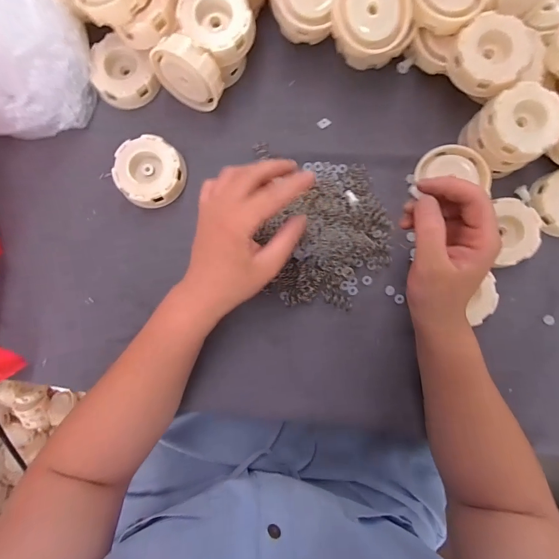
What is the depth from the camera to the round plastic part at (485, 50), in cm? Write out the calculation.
Edges: (522, 21), (458, 88)
Physical size across the line of sight ≈ 8.5 cm
Size in the image = sqrt((522 - 458)^2 + (88 - 21)^2) = 93 px
Focal length ≈ 350 px
Distance = focal length * physical size / size in the image = 350 * 8.5 / 93 = 32.0 cm
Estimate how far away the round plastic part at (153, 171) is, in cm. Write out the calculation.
Edges: (111, 171), (187, 171)
Physical size across the line of sight ≈ 7.5 cm
Size in the image = 187 - 111 = 76 px
Distance = focal length * physical size / size in the image = 350 * 7.5 / 76 = 34.5 cm
